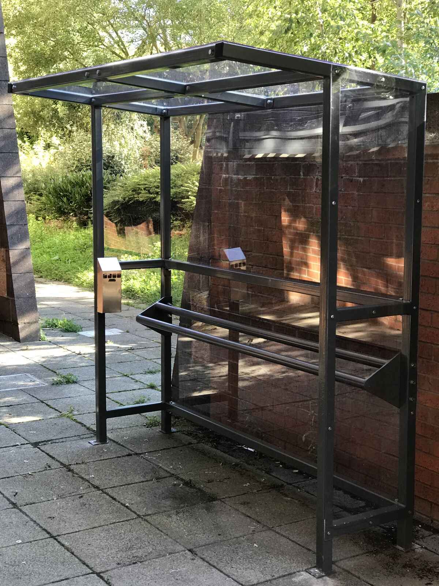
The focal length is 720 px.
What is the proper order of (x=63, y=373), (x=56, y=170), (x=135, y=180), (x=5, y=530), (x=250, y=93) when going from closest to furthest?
(x=5, y=530) < (x=250, y=93) < (x=135, y=180) < (x=63, y=373) < (x=56, y=170)

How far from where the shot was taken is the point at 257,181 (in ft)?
14.8

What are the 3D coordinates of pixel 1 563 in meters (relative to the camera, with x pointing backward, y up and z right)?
(-3.25, -1.23, -0.99)

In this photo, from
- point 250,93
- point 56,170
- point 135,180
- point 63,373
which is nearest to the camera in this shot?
point 250,93

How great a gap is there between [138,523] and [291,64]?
7.76 ft

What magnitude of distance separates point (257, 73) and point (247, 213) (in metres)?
1.24

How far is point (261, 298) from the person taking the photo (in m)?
4.55

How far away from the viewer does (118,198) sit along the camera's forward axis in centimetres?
516

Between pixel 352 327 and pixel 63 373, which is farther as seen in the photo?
pixel 63 373

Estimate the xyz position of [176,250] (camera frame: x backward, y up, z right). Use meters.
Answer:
(-5.18, 0.31, -0.31)

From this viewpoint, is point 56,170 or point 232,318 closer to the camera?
point 232,318

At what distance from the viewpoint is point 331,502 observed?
3.25 metres

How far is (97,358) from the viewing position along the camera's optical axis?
193 inches

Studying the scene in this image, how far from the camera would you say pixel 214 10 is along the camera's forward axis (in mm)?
21578

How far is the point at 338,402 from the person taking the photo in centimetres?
387

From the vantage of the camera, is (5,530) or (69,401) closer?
(5,530)

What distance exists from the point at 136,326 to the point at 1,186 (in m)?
2.41

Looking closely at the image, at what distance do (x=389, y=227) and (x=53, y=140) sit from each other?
2228 centimetres

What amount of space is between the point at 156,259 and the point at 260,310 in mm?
1030

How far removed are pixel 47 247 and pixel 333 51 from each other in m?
7.92

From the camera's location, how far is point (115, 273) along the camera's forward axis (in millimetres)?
4734

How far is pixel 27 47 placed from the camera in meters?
23.6

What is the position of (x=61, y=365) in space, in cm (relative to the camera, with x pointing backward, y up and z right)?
(-702, -71, -155)
